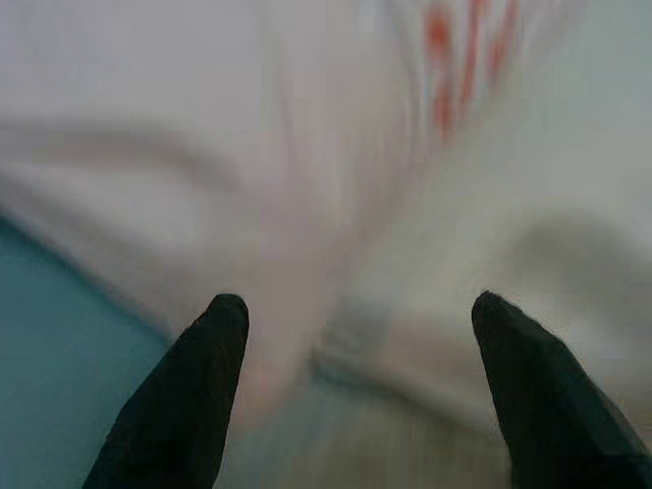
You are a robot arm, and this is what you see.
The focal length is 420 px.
the point at (x=552, y=357) depth (from camera) ... 0.08 m
the point at (x=488, y=362)/the point at (x=400, y=307) closer to camera ... the point at (x=488, y=362)
the point at (x=188, y=369) camera range ... 0.08 m
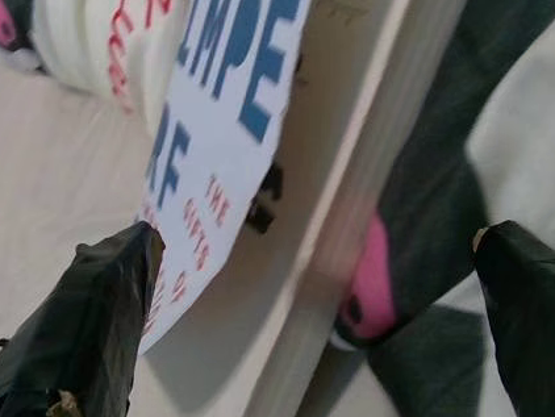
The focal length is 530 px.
the book at (x=242, y=95) depth (from camera) ... 0.15 m
the point at (x=54, y=200)/the point at (x=257, y=71) closer to camera ... the point at (x=257, y=71)
the point at (x=78, y=32) camera range ... 0.30 m
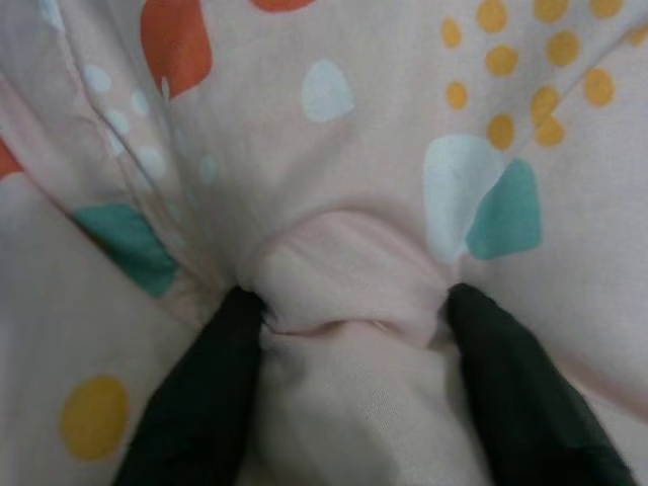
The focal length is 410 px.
the pillow at (x=344, y=273) depth (from camera) ... 0.08 m
the point at (x=488, y=223)/the point at (x=321, y=385) closer to camera ... the point at (x=321, y=385)
the point at (x=449, y=439) camera range ... 0.07 m
